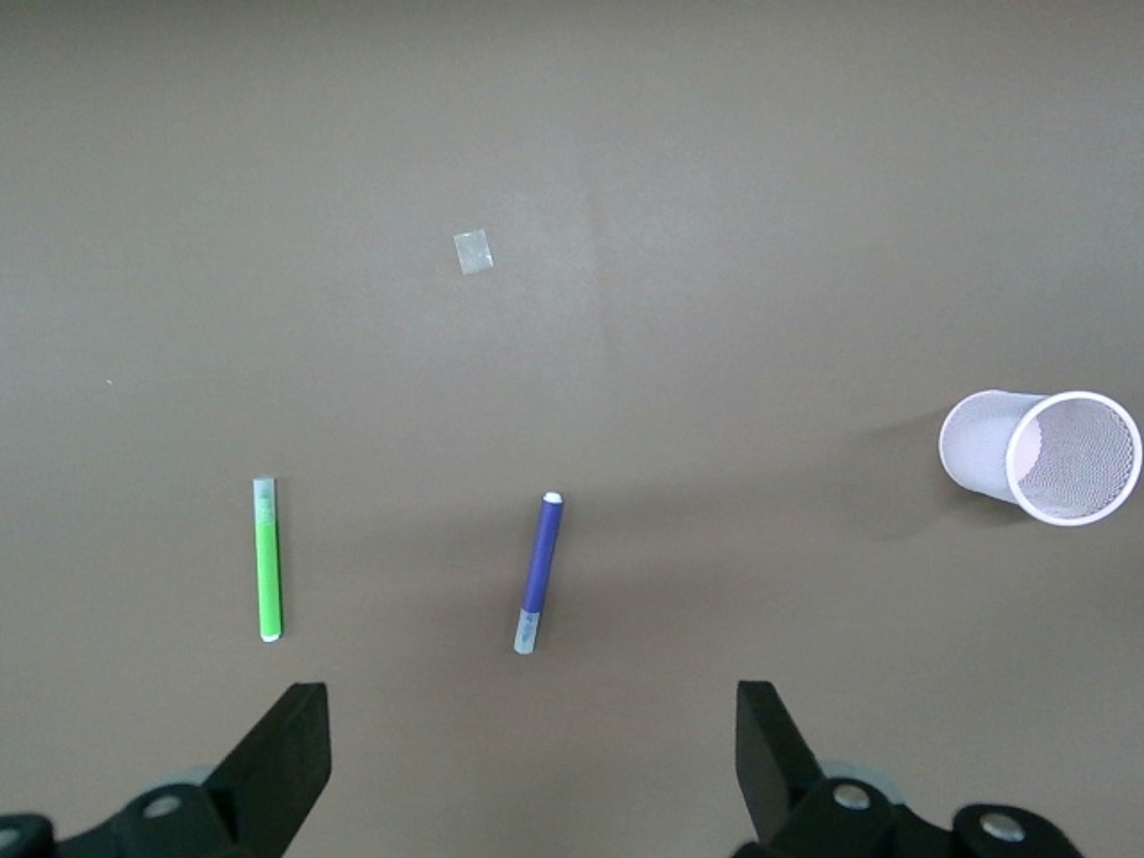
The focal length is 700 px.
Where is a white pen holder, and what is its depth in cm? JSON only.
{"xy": [1041, 456], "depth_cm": 50.5}
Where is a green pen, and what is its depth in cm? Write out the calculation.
Position in the image: (270, 560)
Edge pixels: (264, 477), (271, 640)
Size in the image = √((271 − 264)² + (640 − 477)²) = 163 px
True size ≈ 13.0 cm
Distance = focal length × true size / size in the image = 700 × 13.0 / 163 = 55.8 cm
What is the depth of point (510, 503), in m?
0.538
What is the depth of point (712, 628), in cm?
55.1
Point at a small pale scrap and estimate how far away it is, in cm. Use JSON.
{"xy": [474, 251], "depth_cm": 51.2}
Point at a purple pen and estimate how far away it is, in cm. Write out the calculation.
Position in the image: (538, 572)
Edge pixels: (523, 653), (555, 491)
Size in the image = √((555 − 523)² + (653 − 491)²) = 165 px
True size ≈ 13.2 cm
Distance = focal length × true size / size in the image = 700 × 13.2 / 165 = 56.0 cm
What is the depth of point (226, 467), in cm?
53.3
